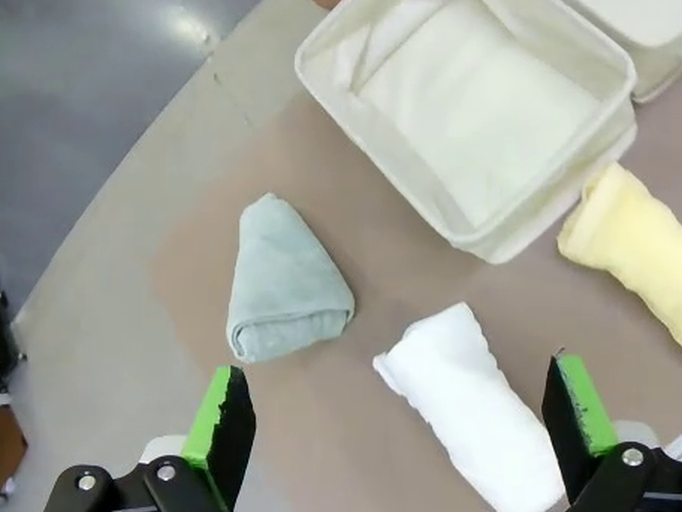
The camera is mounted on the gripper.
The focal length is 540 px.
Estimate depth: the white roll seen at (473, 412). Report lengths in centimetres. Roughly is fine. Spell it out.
Forty-seven centimetres
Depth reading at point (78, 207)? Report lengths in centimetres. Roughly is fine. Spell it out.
Two hundred eighteen centimetres
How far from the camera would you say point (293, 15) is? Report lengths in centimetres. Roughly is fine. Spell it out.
One hundred seventy-five centimetres
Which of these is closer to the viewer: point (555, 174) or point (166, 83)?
Point (555, 174)
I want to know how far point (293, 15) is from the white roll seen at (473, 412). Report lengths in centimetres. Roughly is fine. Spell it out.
One hundred sixty-three centimetres
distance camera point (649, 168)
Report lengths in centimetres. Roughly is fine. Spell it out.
Forty-eight centimetres
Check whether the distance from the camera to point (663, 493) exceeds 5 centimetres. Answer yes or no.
Yes
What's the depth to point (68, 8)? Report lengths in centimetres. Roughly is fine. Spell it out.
Two hundred forty-two centimetres
